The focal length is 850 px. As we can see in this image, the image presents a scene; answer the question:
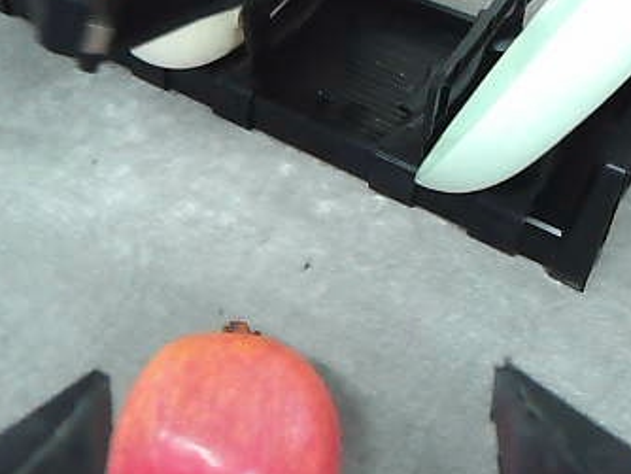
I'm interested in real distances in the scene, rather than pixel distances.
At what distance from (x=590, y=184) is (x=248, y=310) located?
149mm

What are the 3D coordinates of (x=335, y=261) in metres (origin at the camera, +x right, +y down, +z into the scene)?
(0.009, 0.011, 0.381)

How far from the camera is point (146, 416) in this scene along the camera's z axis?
0.272 metres

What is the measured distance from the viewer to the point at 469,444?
33.1 cm

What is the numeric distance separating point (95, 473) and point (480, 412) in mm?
245

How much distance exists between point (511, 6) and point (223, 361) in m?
0.211

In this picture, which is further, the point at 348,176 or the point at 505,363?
the point at 348,176

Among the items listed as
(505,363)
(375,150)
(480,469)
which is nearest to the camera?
(480,469)

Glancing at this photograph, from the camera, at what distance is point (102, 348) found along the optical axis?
36.1 centimetres

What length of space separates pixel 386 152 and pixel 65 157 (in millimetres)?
161

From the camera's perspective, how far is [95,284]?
1.245 feet

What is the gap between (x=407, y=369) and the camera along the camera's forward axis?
1.148 ft

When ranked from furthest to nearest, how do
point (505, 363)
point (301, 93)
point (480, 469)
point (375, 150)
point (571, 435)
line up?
1. point (301, 93)
2. point (375, 150)
3. point (505, 363)
4. point (480, 469)
5. point (571, 435)

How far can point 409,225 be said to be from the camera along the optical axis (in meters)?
0.390

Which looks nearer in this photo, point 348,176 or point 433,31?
point 348,176

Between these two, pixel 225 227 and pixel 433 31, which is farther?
pixel 433 31

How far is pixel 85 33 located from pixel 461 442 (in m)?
0.204

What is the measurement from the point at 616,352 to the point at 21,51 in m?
0.341

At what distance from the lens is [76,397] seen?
0.377 ft

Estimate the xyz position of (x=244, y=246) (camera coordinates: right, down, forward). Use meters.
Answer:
(-0.032, 0.004, 0.387)

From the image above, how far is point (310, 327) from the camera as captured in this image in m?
0.363

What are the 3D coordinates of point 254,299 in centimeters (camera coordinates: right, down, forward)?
(-2.7, 2.7, 37.2)

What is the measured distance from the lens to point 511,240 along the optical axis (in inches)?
14.67
